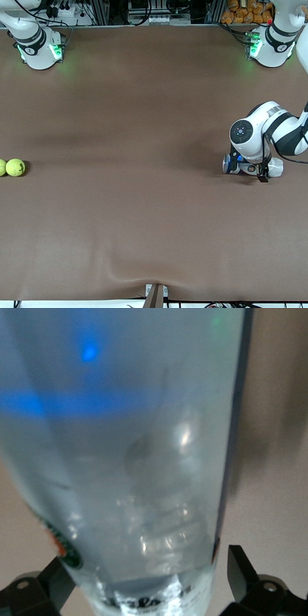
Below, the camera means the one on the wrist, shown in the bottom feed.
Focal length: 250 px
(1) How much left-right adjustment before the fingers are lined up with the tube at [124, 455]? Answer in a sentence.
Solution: The side-to-side move that centers the gripper on the tube at [124, 455] is 10 mm left.
